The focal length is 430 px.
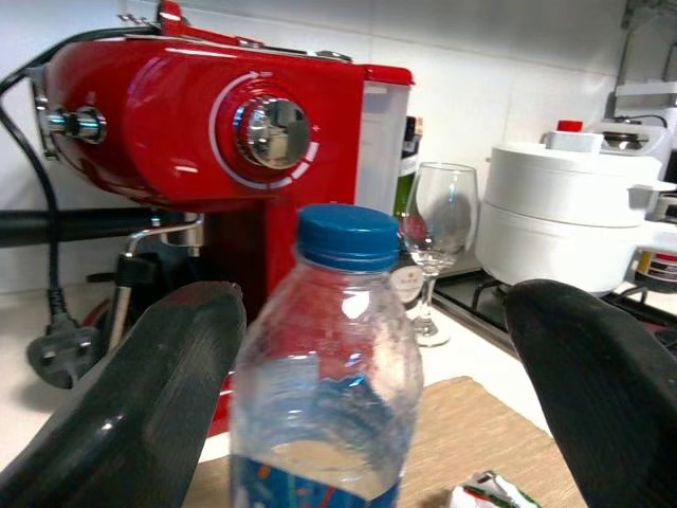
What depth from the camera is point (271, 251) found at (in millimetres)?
314

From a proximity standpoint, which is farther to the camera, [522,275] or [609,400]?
[522,275]

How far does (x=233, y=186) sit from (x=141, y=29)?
6.16 inches

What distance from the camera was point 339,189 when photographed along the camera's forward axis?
320mm

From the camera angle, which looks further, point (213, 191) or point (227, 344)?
point (213, 191)

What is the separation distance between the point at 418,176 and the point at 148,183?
11.62 inches

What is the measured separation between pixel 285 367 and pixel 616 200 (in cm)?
47.9

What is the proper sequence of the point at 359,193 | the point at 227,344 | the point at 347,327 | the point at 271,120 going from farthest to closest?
the point at 359,193, the point at 271,120, the point at 347,327, the point at 227,344

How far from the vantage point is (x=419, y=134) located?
0.52 metres

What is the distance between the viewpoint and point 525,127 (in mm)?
762

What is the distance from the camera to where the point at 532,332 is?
8.8 centimetres

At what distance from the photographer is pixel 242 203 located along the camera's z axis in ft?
0.97

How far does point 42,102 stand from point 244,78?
0.13 metres

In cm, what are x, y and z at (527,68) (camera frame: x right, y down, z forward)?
(31.3, -31.9, 71.8)

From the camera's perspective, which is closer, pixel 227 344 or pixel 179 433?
pixel 179 433

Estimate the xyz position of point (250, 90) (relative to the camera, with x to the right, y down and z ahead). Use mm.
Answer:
(-56, -101, 259)

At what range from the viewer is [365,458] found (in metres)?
0.12

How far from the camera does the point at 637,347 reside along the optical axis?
0.07 meters

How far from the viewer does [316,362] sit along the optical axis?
122 millimetres

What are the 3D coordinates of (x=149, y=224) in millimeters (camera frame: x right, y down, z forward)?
(-160, -26, 354)

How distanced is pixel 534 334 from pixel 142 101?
23.3cm

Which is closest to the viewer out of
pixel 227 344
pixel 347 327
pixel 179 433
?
pixel 179 433

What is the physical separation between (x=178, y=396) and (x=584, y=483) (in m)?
0.07
